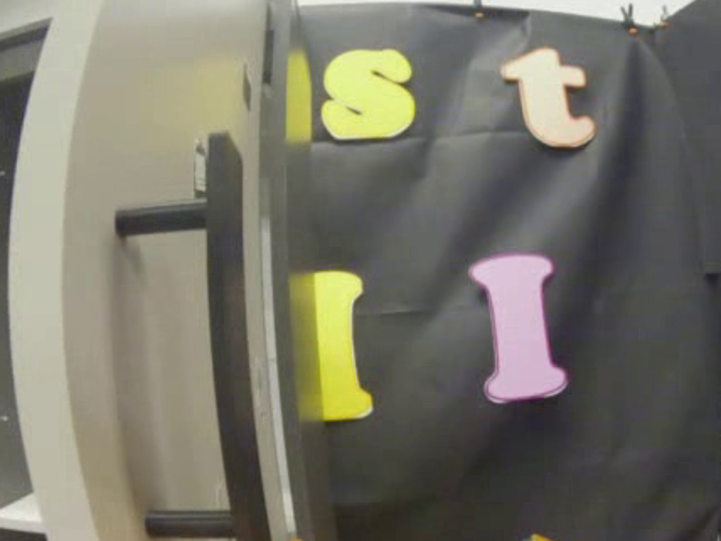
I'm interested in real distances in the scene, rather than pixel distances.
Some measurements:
Prompt: Next, the distance between pixel x=555, y=356 and pixel x=635, y=253. Roughly is fine.
Response: about 29 centimeters

Prompt: Any idea how far pixel x=472, y=59 is from pixel x=423, y=460? Roughly is fine.
Response: about 98 centimeters

Prompt: what is distance of pixel x=472, y=59 to the camera
Roughly is fine.
Response: about 112 centimeters

